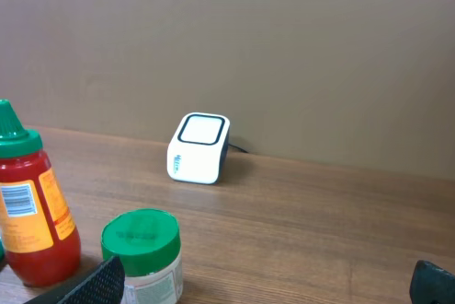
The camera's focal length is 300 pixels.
If a detector's box slid from the jar @ (140, 238) onto the bottle @ (40, 239) by mistake, did it slide left or right?
Left.
Hauling the bottle @ (40, 239) over to the jar @ (140, 238), which side of the bottle @ (40, 239) is the trailing side, left or right?
Left.
